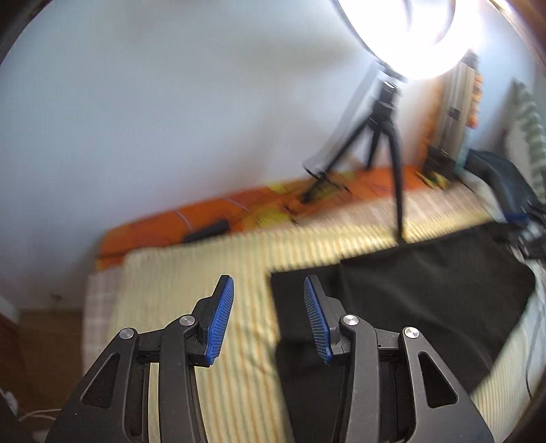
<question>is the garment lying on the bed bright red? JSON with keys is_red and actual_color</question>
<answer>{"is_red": false, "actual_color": "black"}</answer>
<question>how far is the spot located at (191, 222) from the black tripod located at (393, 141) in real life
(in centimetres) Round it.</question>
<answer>31 centimetres.</answer>
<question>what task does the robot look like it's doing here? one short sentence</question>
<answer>It seems to be handling or folding clothing on a bed.</answer>
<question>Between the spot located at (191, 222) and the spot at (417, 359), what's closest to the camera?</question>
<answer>The spot at (417, 359).</answer>
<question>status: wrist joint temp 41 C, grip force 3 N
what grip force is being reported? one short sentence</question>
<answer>The reported grip force is 3 N.</answer>
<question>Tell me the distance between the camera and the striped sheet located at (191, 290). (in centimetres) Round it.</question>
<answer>23 centimetres.</answer>
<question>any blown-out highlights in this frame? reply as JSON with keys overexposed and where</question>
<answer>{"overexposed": true, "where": "top right"}</answer>
